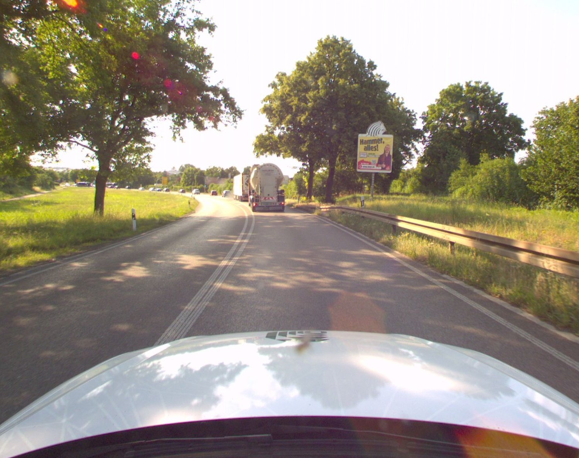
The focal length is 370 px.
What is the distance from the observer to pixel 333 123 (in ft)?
92.2

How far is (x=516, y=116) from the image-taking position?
48.7 meters

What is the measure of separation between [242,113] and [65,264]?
19.7 m

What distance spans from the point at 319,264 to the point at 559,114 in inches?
727

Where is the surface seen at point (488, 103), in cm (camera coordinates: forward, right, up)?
(4643, 2559, 1593)

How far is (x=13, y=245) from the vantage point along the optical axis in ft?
35.3

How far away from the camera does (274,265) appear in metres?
8.02

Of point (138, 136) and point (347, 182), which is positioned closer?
point (138, 136)

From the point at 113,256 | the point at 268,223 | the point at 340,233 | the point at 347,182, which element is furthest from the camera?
the point at 347,182

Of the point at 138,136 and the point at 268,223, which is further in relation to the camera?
the point at 138,136

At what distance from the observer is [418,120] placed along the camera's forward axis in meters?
61.8

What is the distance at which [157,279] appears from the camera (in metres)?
6.81

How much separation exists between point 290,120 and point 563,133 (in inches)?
715

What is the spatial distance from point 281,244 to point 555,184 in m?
16.1

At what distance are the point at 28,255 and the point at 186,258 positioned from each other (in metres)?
4.50

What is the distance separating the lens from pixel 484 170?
3528 centimetres

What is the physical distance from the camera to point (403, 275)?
693cm

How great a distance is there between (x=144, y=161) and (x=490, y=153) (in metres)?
42.7

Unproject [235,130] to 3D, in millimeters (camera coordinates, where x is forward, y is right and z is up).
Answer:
(26859, -4015, 7145)

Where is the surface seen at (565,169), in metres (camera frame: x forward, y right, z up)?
(18.58, 13.94, 2.97)

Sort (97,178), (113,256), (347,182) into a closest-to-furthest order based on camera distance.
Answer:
(113,256) < (97,178) < (347,182)

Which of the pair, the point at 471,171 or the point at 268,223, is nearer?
the point at 268,223

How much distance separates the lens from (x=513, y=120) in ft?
151
